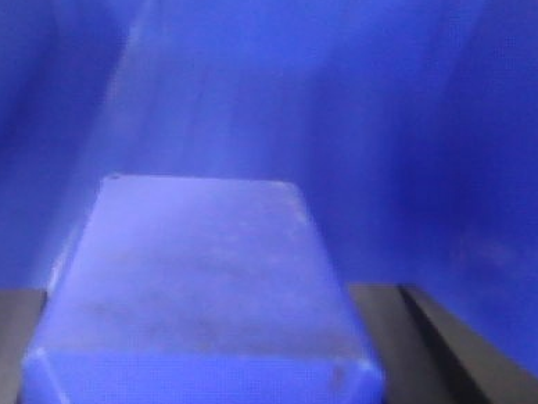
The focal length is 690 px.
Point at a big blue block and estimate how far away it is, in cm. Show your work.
Location: (201, 369)
Endpoints: (33, 339), (362, 339)
Size in pixels = 362 - 33 = 329 px
True size ≈ 3.8 cm
Distance from the camera = focal length · true size / size in pixels = 690 · 3.8 / 329 = 8.0 cm
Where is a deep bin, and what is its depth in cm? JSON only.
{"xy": [395, 47], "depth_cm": 52.0}
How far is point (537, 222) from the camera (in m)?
0.34
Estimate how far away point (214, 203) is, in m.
0.11
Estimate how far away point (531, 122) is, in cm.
36.6
